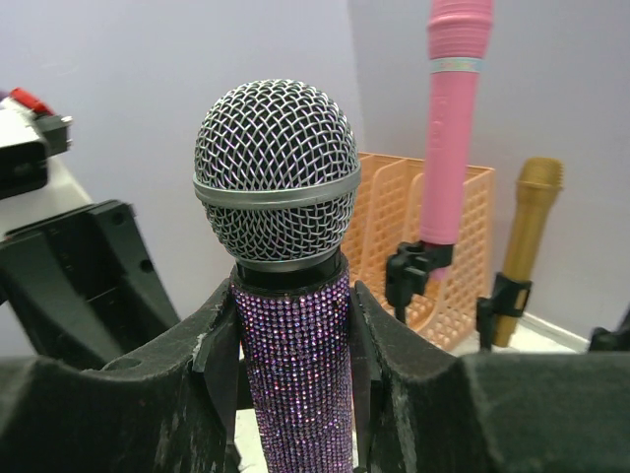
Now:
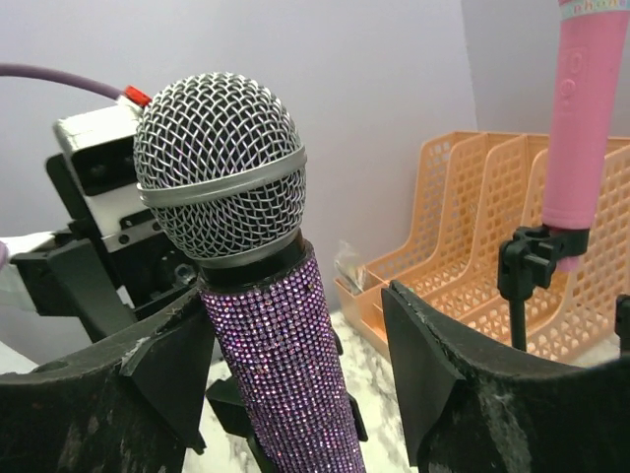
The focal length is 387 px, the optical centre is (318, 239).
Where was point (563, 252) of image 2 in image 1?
[435, 264]
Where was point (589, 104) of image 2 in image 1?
[452, 143]
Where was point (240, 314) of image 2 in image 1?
moved
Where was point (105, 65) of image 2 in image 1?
out of view
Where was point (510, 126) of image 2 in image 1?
[393, 149]
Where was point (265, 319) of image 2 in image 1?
moved
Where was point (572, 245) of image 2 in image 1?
[442, 258]
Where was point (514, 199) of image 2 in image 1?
[397, 215]
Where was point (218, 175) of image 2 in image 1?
moved
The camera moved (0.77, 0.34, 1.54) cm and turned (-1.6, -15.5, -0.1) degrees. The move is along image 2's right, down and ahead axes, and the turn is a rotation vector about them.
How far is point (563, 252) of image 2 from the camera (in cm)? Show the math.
Same point in image 1: (435, 264)
Lens distortion: small
Corrected for the turn = (435, 264) rotated by (1.6, 15.5, 0.1) degrees = (563, 256)
Disparity in y = 256 − 252 = 4 px, too small to triangulate
Depth ≈ 25.9 cm
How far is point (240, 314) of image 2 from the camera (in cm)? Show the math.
Same point in image 1: it moved, so can't triangulate
Depth ≈ 10.7 cm
